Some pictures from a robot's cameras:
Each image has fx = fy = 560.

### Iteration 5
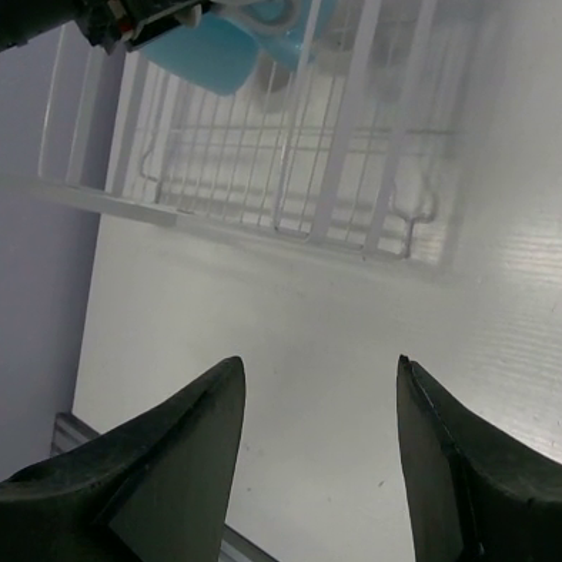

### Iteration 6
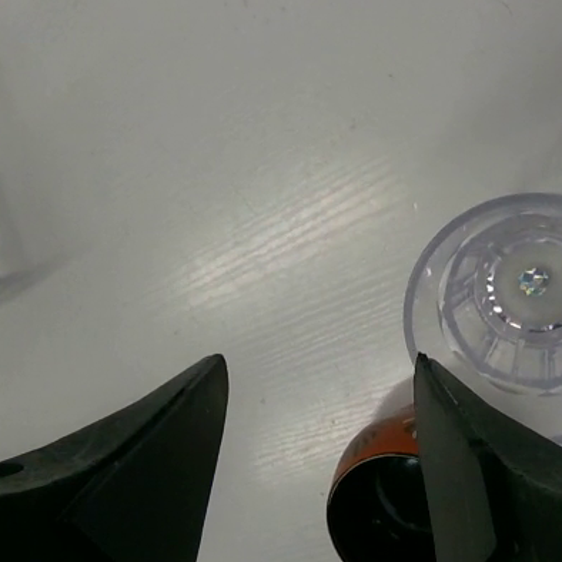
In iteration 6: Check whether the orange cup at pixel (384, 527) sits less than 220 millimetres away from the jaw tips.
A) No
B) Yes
B
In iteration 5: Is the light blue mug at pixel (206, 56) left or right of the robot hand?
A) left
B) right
A
